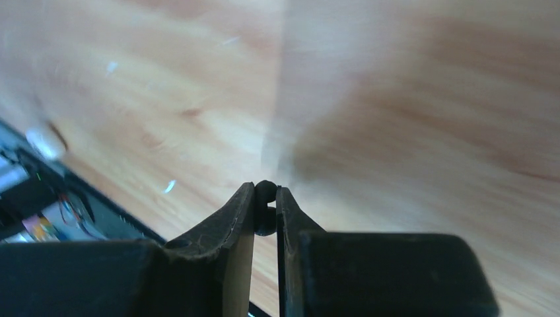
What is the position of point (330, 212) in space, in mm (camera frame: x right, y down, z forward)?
(29, 30, 153)

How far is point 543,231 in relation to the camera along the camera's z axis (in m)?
0.099

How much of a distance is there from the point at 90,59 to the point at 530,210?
0.266 meters

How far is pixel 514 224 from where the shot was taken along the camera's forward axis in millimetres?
103

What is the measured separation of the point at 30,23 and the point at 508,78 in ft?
1.031

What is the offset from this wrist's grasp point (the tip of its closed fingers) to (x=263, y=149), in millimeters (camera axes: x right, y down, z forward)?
(-1, -22, 6)

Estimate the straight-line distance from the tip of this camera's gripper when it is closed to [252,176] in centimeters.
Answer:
2.7

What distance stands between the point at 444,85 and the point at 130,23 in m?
0.163

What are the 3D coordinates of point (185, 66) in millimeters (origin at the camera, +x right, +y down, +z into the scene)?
(-50, -49, 154)

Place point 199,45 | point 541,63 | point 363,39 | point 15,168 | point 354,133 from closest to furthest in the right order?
1. point 541,63
2. point 363,39
3. point 354,133
4. point 199,45
5. point 15,168

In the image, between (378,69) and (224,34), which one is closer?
(378,69)

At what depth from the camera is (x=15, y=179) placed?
0.448 meters

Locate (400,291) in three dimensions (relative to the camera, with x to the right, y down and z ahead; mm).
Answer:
(13, 14, 30)

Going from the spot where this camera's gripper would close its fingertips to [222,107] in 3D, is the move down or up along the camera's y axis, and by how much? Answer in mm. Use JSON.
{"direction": "up", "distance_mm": 45}

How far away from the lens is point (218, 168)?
190mm

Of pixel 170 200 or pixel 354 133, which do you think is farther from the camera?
pixel 170 200

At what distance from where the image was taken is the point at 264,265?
0.753ft

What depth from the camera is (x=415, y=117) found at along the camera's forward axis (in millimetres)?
102

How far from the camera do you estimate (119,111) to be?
0.736 ft

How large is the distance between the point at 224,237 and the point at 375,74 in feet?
0.249

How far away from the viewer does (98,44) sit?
7.46 inches

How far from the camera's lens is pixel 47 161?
449 mm

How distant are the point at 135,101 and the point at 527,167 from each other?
220mm

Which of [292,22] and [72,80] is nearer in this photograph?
[292,22]

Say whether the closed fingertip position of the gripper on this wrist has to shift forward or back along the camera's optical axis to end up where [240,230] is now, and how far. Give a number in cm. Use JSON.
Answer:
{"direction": "back", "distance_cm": 5.9}

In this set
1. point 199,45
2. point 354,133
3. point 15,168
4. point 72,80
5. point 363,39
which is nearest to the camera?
point 363,39
